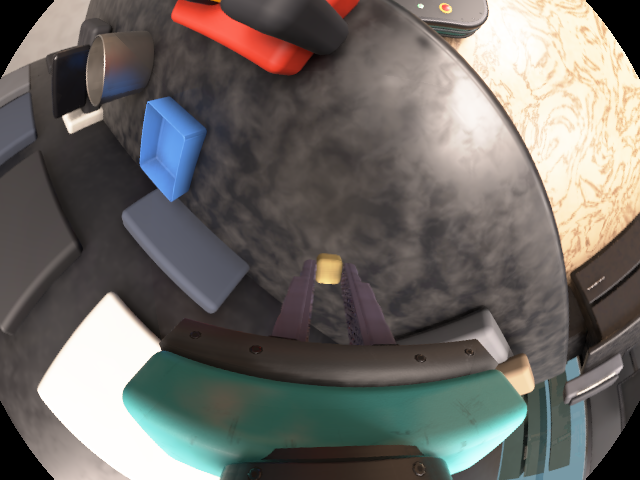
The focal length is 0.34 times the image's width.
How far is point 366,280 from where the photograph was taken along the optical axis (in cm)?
35.5

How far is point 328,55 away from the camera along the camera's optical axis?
177 millimetres

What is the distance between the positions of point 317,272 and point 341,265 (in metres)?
0.02

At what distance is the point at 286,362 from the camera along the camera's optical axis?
0.200 ft

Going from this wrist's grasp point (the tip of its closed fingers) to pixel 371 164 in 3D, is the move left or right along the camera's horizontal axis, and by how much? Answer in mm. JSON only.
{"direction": "right", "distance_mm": 53}

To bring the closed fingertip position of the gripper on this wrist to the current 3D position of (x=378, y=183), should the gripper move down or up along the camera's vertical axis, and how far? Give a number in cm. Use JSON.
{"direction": "up", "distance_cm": 10.1}

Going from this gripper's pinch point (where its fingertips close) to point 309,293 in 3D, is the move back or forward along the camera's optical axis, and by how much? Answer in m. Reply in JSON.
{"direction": "back", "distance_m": 0.071}

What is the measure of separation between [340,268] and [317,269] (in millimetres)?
22

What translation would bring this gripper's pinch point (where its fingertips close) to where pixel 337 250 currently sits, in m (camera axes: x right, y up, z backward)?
(0.019, 0.015, -0.133)

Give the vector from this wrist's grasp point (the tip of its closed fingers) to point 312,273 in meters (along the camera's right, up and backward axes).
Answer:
(-0.014, 0.005, 0.037)

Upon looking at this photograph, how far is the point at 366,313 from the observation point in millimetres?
114

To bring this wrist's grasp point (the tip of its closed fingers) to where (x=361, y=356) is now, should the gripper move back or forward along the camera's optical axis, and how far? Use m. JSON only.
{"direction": "back", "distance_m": 0.139}

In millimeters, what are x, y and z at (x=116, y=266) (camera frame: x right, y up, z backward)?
(-405, -53, -291)

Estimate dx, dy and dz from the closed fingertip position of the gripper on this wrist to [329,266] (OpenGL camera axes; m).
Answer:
(0.000, 0.007, 0.003)

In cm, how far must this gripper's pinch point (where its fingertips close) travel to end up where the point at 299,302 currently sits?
8.8

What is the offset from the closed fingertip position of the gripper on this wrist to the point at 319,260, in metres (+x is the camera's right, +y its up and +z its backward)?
(-0.009, 0.012, 0.001)

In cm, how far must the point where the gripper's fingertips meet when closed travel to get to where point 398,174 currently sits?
14.1

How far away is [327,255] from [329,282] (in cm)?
2.7

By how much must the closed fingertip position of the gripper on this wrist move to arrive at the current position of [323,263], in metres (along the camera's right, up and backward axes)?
(-0.005, 0.010, 0.003)

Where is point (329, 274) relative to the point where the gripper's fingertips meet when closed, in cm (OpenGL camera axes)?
(0.1, -0.1, 0.1)
